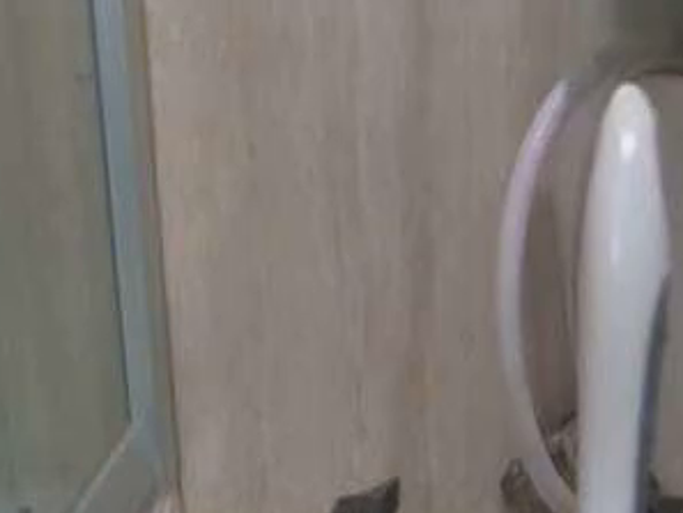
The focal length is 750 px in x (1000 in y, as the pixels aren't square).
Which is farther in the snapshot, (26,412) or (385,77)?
(385,77)

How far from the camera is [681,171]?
368mm

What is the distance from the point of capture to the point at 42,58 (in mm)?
620

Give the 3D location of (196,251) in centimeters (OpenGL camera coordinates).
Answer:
(-11.8, 0.3, -66.6)

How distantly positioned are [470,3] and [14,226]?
0.381 m

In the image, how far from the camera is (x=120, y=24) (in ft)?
2.137

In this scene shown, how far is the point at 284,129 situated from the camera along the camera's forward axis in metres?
0.658

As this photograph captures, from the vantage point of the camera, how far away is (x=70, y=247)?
2.120 ft

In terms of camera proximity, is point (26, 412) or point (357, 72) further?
point (357, 72)

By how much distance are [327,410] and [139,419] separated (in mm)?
158

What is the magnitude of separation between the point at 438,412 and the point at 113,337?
28.5 centimetres

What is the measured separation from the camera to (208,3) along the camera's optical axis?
654 mm

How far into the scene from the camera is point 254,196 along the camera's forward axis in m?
0.660

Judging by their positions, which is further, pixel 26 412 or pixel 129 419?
pixel 129 419

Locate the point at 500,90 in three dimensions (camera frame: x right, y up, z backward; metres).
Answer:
(0.142, 0.112, -0.660)

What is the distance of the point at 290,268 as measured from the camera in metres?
0.664

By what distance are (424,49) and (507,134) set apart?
3.67 inches

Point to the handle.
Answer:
[619, 343]
